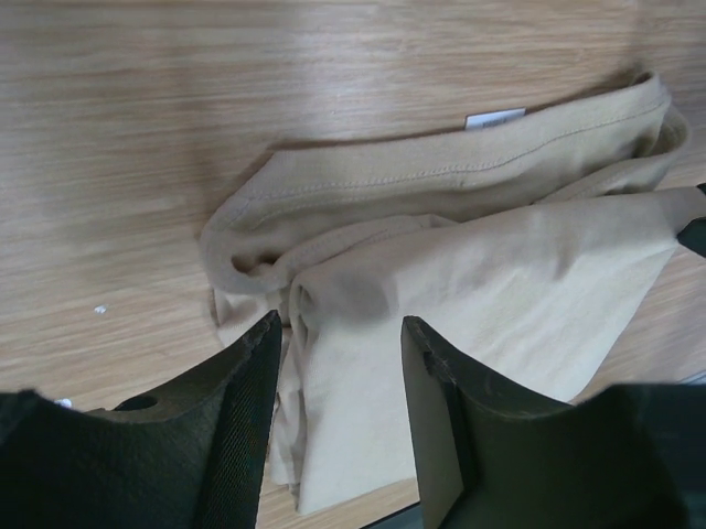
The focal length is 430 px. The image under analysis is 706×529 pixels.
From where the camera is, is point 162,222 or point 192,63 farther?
point 162,222

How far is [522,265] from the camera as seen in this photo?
182 millimetres

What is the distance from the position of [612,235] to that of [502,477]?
179 millimetres

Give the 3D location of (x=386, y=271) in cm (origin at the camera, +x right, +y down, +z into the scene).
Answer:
(1.2, 0.2, 15.6)

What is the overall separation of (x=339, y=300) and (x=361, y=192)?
4.8cm

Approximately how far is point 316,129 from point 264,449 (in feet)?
0.347

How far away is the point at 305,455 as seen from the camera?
22.5cm

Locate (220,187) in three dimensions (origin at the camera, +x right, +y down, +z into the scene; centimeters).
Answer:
(-4.7, -2.8, 15.2)

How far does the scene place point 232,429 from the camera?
3.32 inches

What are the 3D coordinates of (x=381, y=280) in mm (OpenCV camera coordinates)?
(10, 5, 155)

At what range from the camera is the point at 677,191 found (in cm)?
21.9

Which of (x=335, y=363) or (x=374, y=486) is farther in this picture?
(x=374, y=486)

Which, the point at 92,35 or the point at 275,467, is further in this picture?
the point at 275,467

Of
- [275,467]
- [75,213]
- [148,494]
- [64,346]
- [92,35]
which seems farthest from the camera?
[275,467]

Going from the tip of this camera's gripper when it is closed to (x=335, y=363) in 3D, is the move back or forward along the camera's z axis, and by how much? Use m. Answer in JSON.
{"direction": "forward", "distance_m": 0.026}

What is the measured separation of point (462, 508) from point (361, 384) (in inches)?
4.77

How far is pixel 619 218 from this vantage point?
203 millimetres

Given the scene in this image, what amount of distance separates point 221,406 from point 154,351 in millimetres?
121

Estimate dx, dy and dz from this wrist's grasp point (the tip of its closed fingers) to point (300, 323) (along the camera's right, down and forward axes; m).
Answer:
(-0.016, 0.003, 0.012)

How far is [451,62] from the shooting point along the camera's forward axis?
0.160 metres

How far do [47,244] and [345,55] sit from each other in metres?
0.115

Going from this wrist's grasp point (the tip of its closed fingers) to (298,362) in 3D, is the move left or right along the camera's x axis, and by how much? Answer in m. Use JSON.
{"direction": "left", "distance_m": 0.019}

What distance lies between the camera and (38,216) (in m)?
0.133

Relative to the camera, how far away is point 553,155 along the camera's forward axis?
208mm

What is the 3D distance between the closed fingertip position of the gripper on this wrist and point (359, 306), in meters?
0.008

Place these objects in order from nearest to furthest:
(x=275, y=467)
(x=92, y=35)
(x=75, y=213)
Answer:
(x=92, y=35), (x=75, y=213), (x=275, y=467)

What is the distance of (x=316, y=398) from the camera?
0.189 metres
